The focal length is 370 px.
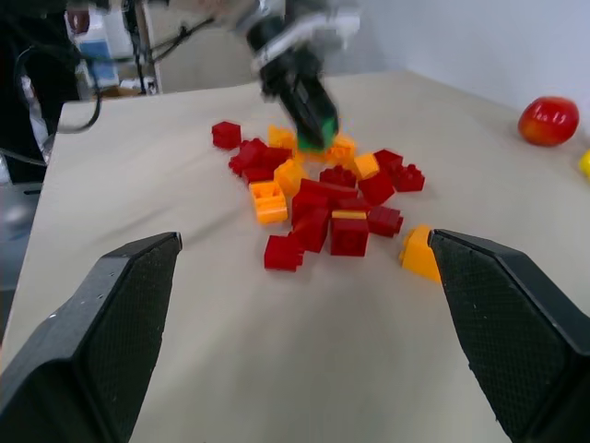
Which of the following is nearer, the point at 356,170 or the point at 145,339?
the point at 145,339

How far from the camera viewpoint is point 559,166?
0.489 meters

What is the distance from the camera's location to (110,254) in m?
0.078

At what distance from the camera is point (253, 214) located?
1.221 ft

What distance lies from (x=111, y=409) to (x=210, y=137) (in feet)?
1.639

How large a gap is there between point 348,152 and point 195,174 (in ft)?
0.618

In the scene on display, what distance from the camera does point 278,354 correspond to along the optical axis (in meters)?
0.241

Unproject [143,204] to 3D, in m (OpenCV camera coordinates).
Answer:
(-0.156, -0.015, 0.384)

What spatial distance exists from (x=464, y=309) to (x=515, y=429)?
2.6 cm

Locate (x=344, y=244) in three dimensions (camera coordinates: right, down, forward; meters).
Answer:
(0.047, 0.022, 0.321)

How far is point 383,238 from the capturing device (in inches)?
13.73

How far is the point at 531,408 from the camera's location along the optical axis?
64 millimetres

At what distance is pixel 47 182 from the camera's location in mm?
415

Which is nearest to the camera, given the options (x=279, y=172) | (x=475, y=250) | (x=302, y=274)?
(x=475, y=250)

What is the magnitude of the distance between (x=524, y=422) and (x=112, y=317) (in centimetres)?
7.7

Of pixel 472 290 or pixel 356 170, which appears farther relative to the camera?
pixel 356 170

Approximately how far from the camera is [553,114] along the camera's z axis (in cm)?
52.6

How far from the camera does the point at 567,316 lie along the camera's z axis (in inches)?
2.42

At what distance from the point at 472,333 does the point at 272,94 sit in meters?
0.309

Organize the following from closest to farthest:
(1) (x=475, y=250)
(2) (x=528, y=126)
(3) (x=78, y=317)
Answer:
(3) (x=78, y=317), (1) (x=475, y=250), (2) (x=528, y=126)

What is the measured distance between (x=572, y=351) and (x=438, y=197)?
1.235 ft

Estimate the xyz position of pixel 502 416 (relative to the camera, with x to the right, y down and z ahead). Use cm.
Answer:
(4.2, 4.0, 7.2)

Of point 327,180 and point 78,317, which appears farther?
point 327,180
